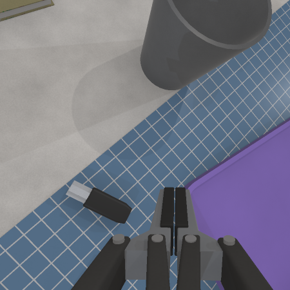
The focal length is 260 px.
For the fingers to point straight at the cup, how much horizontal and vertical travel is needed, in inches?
right 1.2 and up 4.8
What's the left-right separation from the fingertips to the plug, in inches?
left 2.2
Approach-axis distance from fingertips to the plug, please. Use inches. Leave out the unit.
1.5
